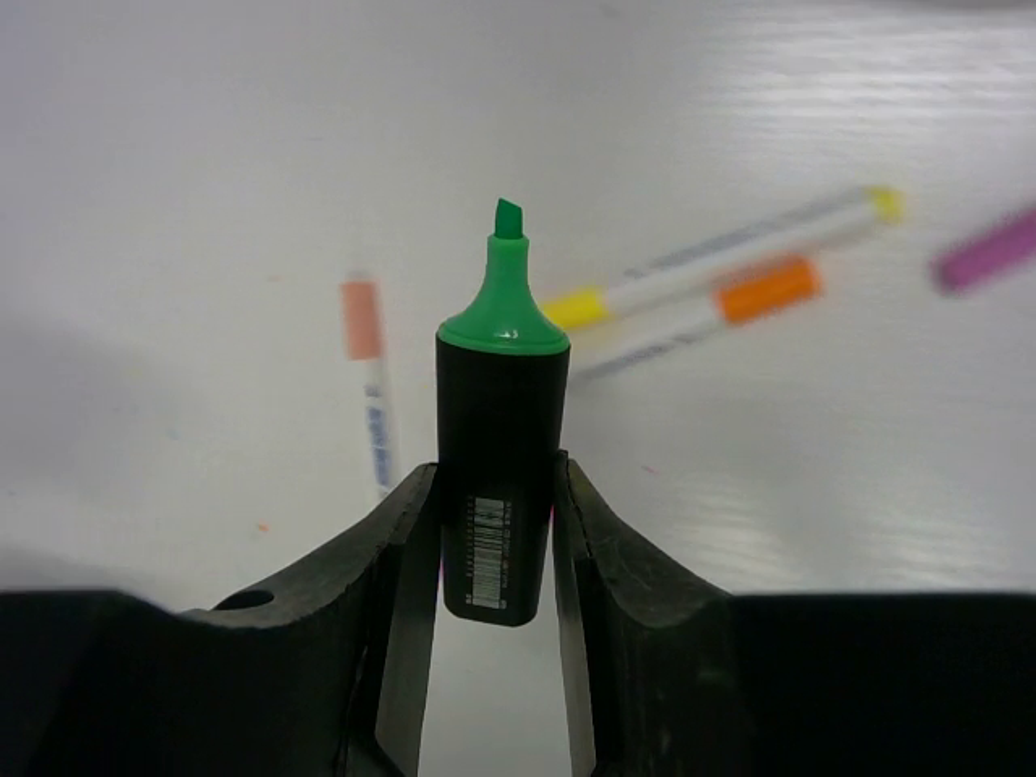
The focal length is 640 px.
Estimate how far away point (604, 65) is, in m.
0.210
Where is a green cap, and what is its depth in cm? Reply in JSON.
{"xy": [505, 322], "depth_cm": 12.4}
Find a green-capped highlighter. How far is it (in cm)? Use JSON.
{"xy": [502, 356], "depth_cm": 12.4}
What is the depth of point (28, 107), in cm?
29.1
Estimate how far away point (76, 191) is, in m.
0.291
